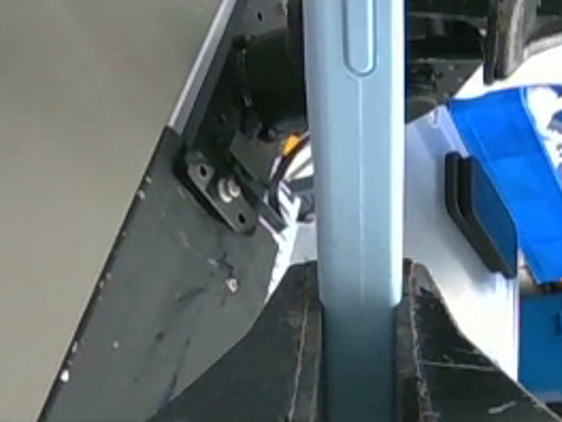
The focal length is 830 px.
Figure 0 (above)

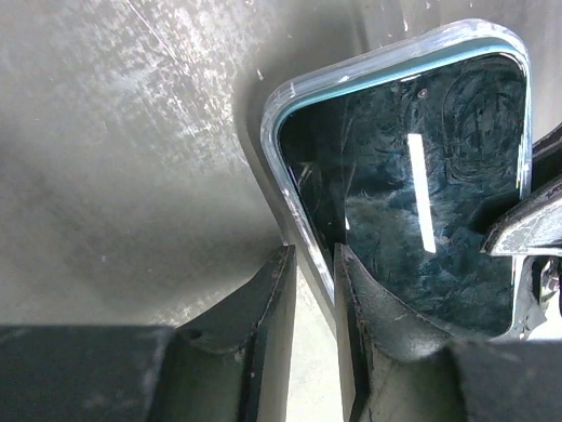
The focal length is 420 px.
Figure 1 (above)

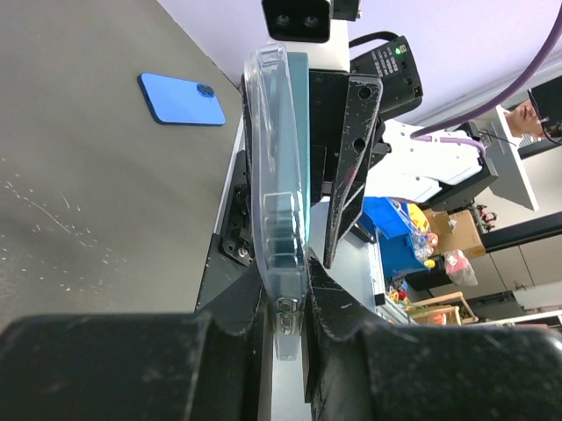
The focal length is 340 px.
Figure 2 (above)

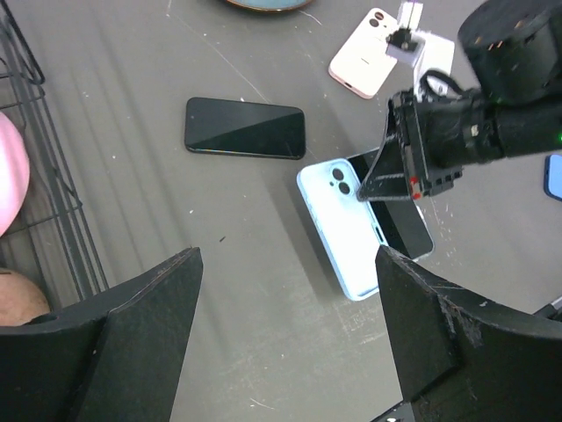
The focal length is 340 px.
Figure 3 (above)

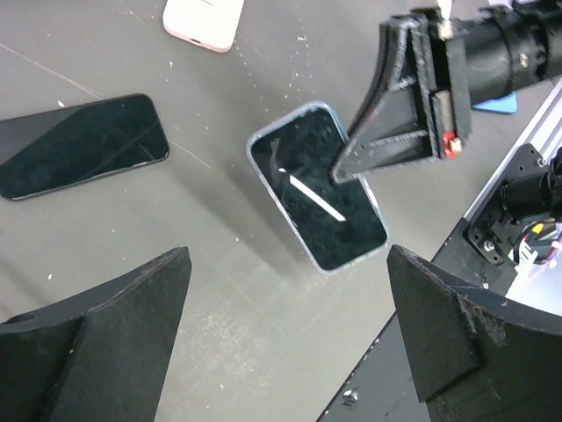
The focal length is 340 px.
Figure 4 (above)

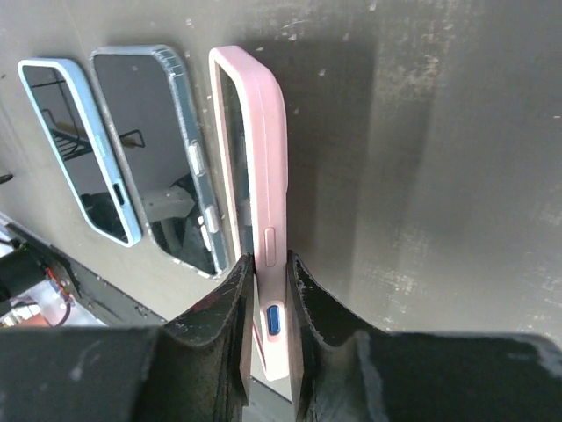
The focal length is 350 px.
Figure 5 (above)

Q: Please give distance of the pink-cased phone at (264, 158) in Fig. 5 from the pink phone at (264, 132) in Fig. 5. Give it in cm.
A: 0.8 centimetres
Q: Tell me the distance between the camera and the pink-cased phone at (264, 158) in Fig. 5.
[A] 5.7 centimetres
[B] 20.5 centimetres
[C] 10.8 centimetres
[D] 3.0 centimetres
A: [C]
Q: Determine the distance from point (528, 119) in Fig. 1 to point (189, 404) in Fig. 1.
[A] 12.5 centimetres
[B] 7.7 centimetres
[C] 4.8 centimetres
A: [A]
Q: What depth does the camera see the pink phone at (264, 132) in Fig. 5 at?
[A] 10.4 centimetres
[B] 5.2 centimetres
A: [A]
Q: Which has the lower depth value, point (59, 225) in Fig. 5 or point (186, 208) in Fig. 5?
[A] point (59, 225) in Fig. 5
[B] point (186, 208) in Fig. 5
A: [B]
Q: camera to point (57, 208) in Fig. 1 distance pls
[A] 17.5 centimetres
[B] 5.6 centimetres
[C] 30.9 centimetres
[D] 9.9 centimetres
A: [D]
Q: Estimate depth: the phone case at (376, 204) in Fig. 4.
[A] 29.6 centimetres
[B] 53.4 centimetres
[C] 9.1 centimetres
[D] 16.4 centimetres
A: [A]
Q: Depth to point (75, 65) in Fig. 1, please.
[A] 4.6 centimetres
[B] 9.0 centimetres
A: [B]
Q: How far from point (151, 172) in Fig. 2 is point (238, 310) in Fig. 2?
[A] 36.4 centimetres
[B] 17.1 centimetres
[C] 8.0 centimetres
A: [A]
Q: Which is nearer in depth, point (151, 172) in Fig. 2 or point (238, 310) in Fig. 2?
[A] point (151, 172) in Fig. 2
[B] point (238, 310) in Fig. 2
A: [B]
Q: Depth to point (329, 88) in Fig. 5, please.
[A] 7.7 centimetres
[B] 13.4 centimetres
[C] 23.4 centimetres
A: [B]
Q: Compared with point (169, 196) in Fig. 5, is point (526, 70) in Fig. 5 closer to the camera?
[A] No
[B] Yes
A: [B]
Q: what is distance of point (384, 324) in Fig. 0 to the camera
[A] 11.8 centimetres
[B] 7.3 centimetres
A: [A]
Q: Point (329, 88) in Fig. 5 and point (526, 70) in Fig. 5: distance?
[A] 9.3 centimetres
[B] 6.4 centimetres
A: [B]
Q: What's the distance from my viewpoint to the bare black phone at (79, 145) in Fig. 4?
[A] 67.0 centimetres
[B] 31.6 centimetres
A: [B]
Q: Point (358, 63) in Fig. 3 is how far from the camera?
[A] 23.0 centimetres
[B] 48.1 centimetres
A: [B]
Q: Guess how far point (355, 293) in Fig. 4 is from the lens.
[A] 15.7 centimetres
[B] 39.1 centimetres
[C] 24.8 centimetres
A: [B]
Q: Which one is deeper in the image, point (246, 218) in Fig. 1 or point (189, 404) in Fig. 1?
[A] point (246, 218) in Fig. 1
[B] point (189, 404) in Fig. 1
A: [A]
